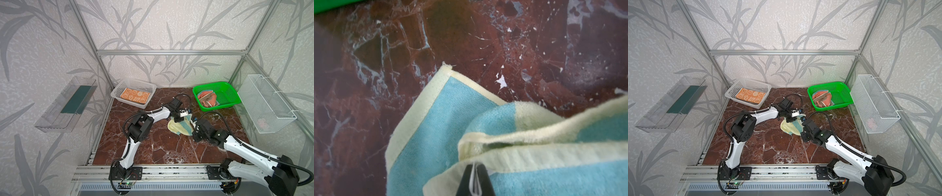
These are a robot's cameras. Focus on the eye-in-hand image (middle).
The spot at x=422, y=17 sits 6.3 in from the camera.
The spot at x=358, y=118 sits 6.2 in from the camera.
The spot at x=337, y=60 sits 6.9 in from the camera.
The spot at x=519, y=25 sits 5.4 in from the camera.
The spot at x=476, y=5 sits 5.9 in from the camera.
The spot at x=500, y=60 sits 5.4 in from the camera.
